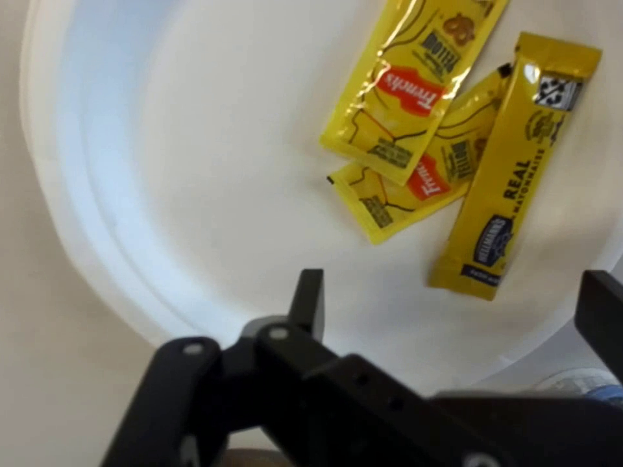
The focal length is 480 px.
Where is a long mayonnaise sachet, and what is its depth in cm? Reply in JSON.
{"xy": [516, 174], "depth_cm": 18.7}
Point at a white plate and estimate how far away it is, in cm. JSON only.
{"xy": [221, 161], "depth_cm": 18.8}
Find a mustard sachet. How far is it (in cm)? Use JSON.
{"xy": [418, 83], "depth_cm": 17.3}
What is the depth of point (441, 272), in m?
0.206
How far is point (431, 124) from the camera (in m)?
0.179
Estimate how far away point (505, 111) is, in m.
0.178
